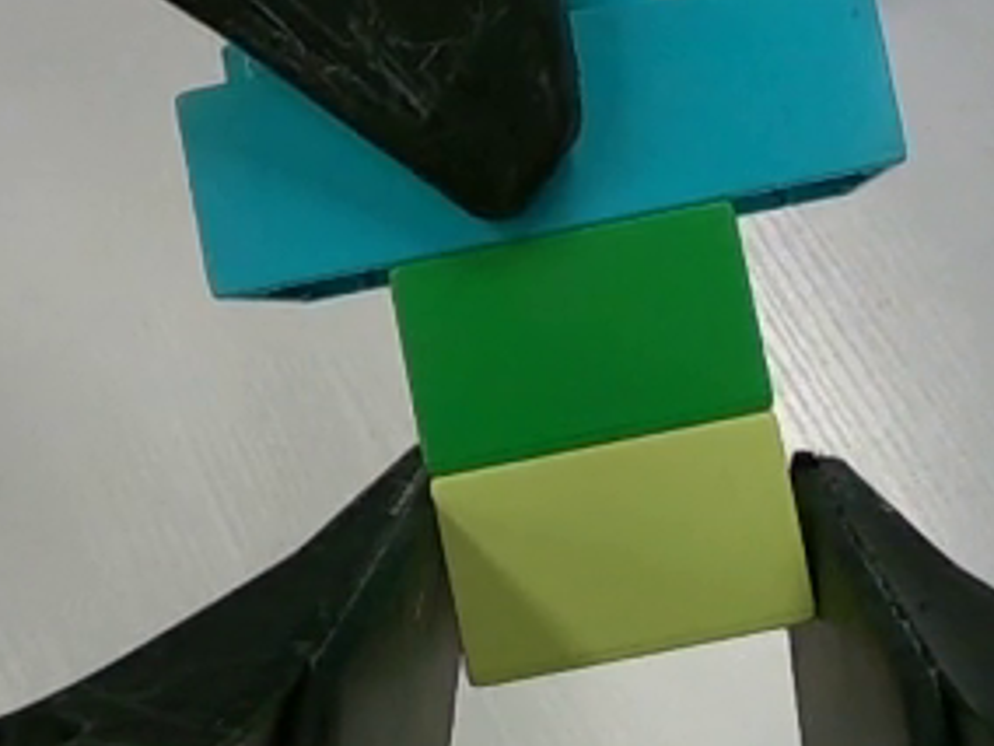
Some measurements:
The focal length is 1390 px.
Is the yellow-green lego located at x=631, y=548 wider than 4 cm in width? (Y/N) N
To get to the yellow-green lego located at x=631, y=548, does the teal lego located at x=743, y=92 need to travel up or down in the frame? Down
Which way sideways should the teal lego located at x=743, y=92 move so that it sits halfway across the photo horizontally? Left
